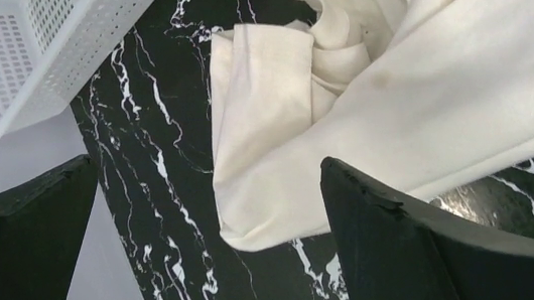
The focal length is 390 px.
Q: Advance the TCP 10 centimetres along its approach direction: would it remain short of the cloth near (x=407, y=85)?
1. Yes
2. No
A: 2
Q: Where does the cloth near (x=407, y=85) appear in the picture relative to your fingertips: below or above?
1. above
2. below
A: 1
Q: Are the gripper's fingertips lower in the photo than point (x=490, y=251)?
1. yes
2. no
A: 2
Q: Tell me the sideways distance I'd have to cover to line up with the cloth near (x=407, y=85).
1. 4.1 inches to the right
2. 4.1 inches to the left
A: 1
